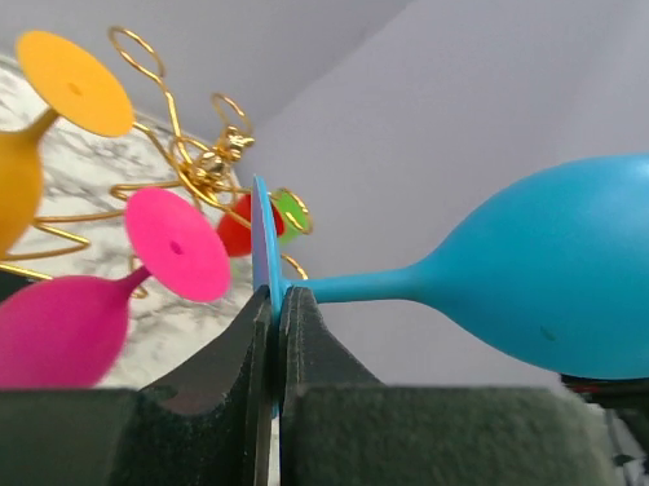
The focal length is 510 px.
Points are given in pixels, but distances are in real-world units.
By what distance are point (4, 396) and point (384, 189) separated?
0.976 m

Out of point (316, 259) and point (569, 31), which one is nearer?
point (569, 31)

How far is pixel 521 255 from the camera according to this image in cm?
14.4

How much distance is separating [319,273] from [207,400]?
0.970m

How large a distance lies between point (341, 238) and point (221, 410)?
970 mm

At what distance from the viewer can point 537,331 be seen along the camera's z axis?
0.146 meters

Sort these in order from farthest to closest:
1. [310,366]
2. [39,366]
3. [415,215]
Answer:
1. [415,215]
2. [39,366]
3. [310,366]

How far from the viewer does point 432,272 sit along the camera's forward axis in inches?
6.17

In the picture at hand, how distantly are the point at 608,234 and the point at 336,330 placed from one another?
88.9cm

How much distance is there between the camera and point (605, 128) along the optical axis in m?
0.812

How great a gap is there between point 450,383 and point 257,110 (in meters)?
0.680

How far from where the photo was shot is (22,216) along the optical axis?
1.051 ft

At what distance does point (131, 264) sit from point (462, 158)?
595 mm

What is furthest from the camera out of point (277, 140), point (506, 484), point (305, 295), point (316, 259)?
point (277, 140)

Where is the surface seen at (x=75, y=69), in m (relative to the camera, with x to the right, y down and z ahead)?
(-0.150, -0.104, 0.295)

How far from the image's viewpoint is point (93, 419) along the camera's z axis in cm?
3.2

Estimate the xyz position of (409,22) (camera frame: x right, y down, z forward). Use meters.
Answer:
(0.169, -0.440, 1.007)

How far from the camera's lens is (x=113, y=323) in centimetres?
30.3

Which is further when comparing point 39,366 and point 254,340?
point 39,366

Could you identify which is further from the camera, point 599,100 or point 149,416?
point 599,100

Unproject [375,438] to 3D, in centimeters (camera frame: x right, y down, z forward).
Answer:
(0.3, 1.2, 3.2)

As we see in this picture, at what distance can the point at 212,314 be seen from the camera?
2.569 feet

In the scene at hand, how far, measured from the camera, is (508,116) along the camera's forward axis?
0.889m
